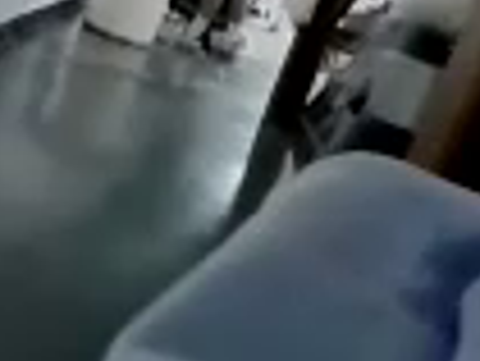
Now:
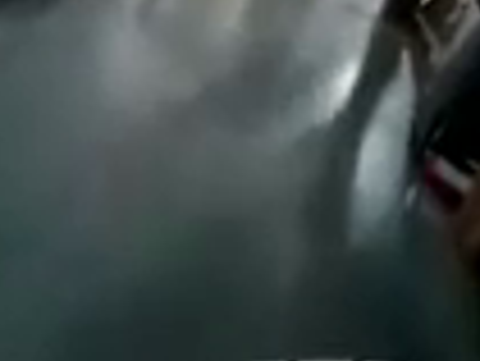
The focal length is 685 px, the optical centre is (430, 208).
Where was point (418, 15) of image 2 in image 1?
[301, 117]
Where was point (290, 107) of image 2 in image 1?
[174, 209]
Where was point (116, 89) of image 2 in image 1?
out of view
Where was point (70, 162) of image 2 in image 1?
out of view
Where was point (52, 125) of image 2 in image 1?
out of view
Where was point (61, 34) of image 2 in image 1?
out of view
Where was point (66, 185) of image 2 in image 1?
out of view
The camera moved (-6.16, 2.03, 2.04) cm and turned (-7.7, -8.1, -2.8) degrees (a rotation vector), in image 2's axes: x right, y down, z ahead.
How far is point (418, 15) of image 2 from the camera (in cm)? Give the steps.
In image 1: (301, 117)
Lens distortion: small
With the camera's turn undone = (301, 117) rotated by (7.7, 8.1, 2.8) degrees = (404, 19)
Shift in x = 404 − 418 = -14 px
Pixels from centre = 404 − 430 = -26 px
Depth = (focal length × move right − pixels from centre × move ahead) / shift = (685 × (-6.16) − (-26) × 2.04) / (-14) = (-4219.6 − (-53.04)) / (-14) = -4166.56 / (-14) = 297.6 cm
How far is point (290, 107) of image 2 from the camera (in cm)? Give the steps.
In image 1: (174, 209)
Lens distortion: too large to triangulate
Estimated depth ≈ 172.8 cm
